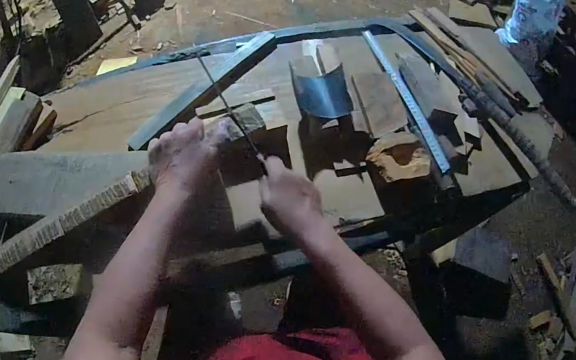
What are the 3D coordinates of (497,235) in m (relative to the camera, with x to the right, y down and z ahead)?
(0.820, 0.196, 1.134)

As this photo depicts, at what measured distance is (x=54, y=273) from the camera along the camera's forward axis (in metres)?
1.13

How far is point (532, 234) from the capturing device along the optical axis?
1225mm

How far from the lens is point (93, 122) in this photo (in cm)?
59.1

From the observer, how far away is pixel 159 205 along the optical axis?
1.253 feet

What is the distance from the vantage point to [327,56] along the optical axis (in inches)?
26.14

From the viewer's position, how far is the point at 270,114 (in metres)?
0.58

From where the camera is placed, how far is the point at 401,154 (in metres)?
0.55

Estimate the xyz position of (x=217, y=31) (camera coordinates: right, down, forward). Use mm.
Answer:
(-348, -788, 1649)

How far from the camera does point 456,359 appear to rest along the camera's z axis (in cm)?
102.0

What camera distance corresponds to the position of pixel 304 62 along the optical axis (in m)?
0.65

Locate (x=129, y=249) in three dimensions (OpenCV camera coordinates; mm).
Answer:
(-170, 75, 335)
